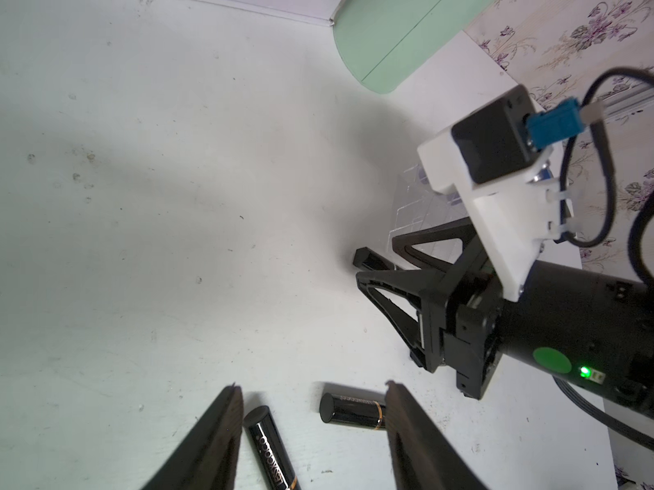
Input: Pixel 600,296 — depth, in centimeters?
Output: 13.8 centimeters.
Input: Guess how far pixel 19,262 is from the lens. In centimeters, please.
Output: Looks like 14.3 centimeters.
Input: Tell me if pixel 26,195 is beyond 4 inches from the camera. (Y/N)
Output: Y.
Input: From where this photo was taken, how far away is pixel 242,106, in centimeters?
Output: Estimated at 23.0 centimeters.
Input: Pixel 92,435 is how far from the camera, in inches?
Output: Looks like 5.9 inches.
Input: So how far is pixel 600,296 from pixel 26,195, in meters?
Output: I get 0.306 meters.
